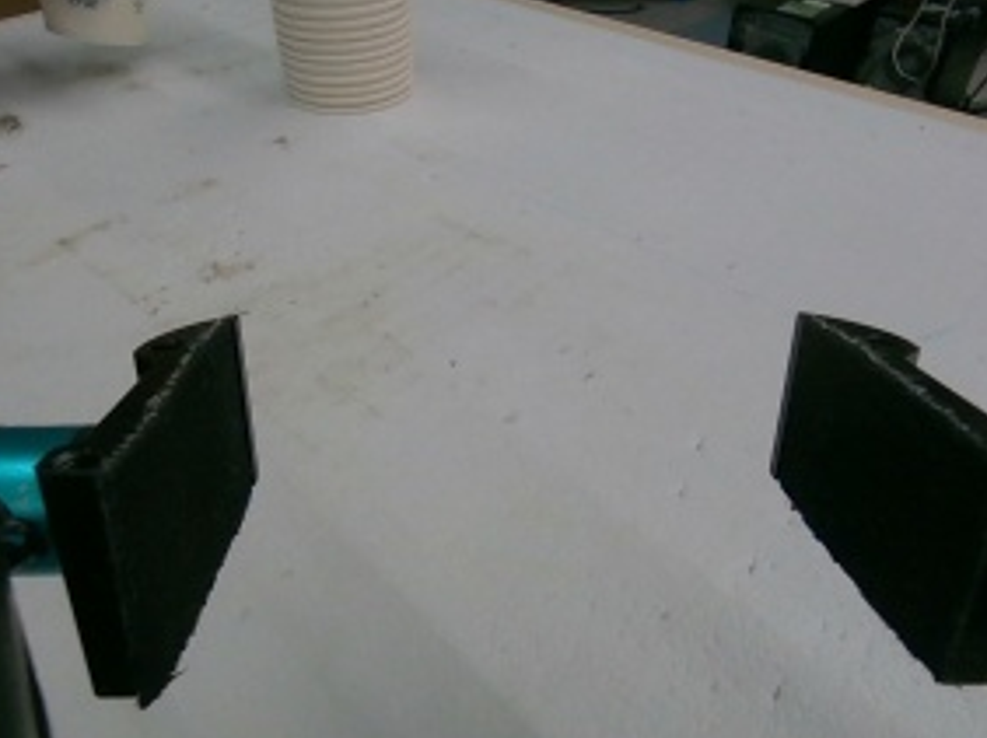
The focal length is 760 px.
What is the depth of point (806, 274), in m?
0.29
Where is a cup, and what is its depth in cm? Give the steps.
Location: (344, 33)
Edge pixels: (281, 48), (411, 48)
Size in the image = 411 - 281 = 130 px
Actual size: about 6.7 cm
Distance = focal length * actual size / size in the image = 760 * 6.7 / 130 = 39.2 cm
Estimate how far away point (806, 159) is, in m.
0.35
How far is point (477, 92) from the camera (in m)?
0.42
